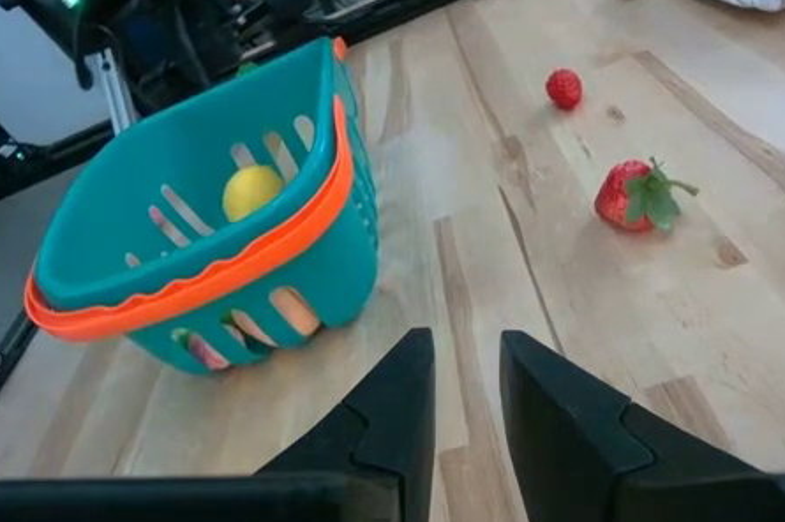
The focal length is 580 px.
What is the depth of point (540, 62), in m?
0.462
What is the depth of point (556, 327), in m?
0.257
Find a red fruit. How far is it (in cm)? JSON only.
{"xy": [563, 83], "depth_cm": 38.5}
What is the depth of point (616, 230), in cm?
28.8
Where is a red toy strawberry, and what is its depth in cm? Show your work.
Position in the image: (634, 205)
Endpoints: (609, 176), (673, 219)
Apparent size = sqrt((673 - 609)**2 + (219 - 176)**2) = 77 px
Physical size ~ 3.6 cm
Distance = focal length * physical size / apparent size = 580 * 3.6 / 77 = 27.1 cm
